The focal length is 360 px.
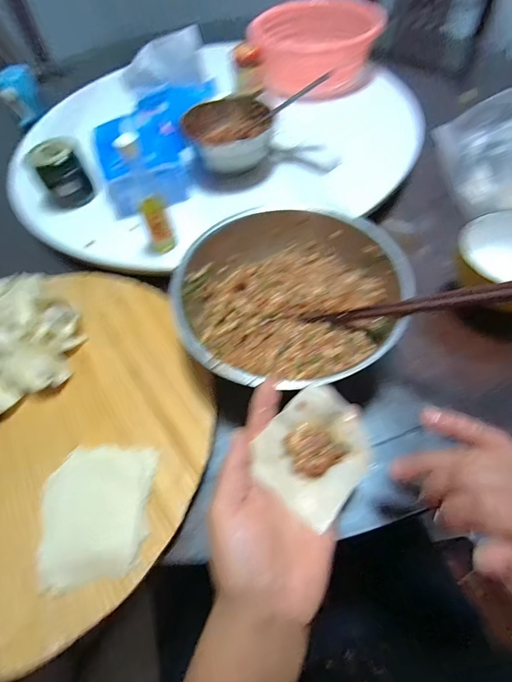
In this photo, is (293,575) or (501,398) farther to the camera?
(501,398)

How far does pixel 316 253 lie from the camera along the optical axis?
1.400ft

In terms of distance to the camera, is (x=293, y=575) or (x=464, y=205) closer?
(x=293, y=575)

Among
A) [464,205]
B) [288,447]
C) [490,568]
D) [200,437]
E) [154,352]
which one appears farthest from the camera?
[464,205]

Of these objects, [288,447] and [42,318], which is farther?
[42,318]

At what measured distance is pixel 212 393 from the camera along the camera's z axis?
14.26 inches

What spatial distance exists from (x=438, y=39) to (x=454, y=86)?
5.64 inches

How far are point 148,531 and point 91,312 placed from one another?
25.9 cm

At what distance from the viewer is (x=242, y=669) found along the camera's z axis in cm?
20.7

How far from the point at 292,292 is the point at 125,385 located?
8.01 inches

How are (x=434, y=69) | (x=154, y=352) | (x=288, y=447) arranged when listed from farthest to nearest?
(x=434, y=69) > (x=154, y=352) > (x=288, y=447)

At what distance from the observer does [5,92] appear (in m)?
0.668

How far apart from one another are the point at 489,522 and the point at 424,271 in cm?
44.1

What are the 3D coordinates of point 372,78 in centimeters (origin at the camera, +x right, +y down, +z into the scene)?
(21.4, -48.3, 65.6)

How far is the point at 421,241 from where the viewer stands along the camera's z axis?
1.813ft

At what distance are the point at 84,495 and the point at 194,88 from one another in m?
0.574

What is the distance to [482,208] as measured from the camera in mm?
450

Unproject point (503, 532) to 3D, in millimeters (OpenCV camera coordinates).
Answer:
(131, 102, 190)

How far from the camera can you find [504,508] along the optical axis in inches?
7.65

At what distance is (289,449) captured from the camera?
265 millimetres

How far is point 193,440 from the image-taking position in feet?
1.117

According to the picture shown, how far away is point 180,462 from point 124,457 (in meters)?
0.052

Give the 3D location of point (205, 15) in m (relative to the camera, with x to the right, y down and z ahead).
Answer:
(-0.191, -1.228, 1.346)
